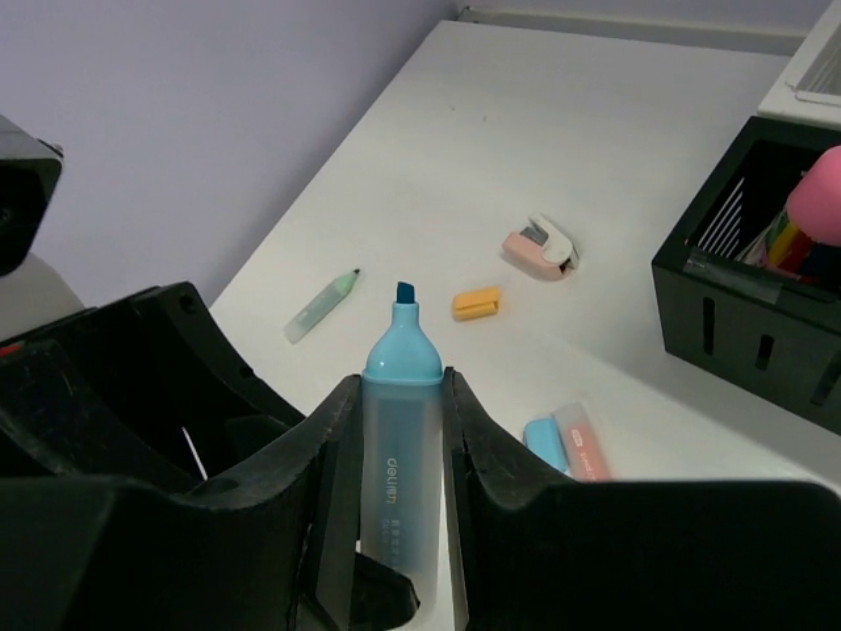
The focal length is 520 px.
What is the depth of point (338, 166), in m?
0.66
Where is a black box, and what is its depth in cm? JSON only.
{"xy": [764, 303], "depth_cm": 24.7}
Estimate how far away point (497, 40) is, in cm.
63.2
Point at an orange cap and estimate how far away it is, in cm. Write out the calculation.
Pixel: (476, 303)
Edges: (452, 309), (501, 299)
Size in pixels = √((501 − 452)² + (309 − 299)²) = 50 px
True size ≈ 4.4 cm
Distance = focal length × true size / size in pixels = 520 × 4.4 / 50 = 45.8 cm
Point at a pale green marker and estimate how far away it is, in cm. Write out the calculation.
Pixel: (322, 306)
Edges: (286, 339), (358, 270)
Size in pixels = √((358 − 286)² + (339 − 270)²) = 100 px
True size ≈ 10.7 cm
Distance = focal length × true size / size in pixels = 520 × 10.7 / 100 = 55.6 cm
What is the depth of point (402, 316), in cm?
14.5
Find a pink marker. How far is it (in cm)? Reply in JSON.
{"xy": [818, 197], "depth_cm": 24.3}
